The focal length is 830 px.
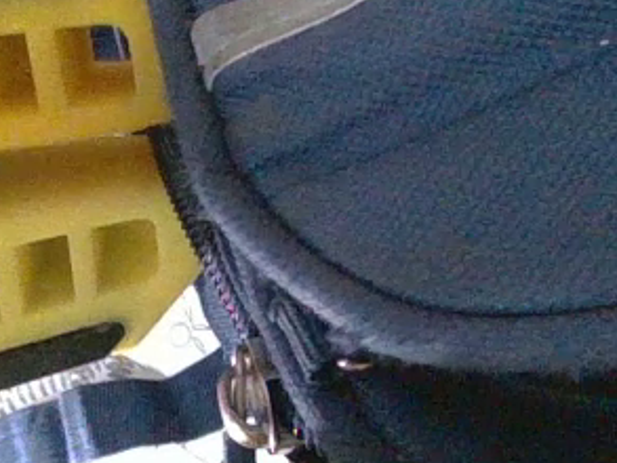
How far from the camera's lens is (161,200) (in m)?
0.116

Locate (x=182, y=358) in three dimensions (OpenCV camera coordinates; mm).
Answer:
(-39, 39, 251)

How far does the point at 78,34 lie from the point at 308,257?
50 millimetres

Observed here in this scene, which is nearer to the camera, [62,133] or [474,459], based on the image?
[474,459]

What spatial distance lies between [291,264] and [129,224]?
4.7 centimetres

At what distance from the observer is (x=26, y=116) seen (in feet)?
0.339

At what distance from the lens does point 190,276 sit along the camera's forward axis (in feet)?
0.400

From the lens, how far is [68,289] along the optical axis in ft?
0.372

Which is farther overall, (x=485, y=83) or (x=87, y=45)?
(x=87, y=45)

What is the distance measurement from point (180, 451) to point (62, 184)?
153mm

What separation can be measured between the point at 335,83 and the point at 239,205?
0.017m

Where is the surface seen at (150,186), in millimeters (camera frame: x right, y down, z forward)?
(-22, -6, 114)

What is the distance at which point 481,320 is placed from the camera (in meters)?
0.071

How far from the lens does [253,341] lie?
3.91 inches

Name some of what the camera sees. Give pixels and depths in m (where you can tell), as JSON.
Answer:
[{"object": "loose navy strap", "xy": [74, 438]}, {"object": "slider", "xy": [245, 396], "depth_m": 0.099}]

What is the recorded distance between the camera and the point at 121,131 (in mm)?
110

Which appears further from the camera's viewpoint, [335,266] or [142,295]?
[142,295]

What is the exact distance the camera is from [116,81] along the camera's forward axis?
0.362 ft
